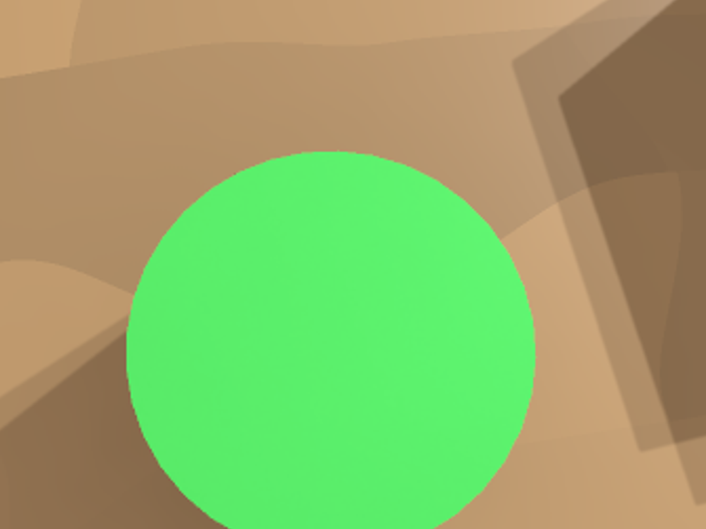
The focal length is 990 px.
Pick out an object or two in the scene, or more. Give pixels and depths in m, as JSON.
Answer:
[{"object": "cylinder", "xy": [329, 353], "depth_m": 0.133}]

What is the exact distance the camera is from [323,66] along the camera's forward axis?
17.7cm

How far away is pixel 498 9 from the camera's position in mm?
180

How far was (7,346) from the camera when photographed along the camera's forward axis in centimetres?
16.5

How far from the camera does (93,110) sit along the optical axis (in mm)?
175

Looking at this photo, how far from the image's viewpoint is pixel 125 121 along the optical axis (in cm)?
17.4

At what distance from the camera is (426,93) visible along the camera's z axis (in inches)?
6.93

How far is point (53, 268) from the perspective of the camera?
0.551ft
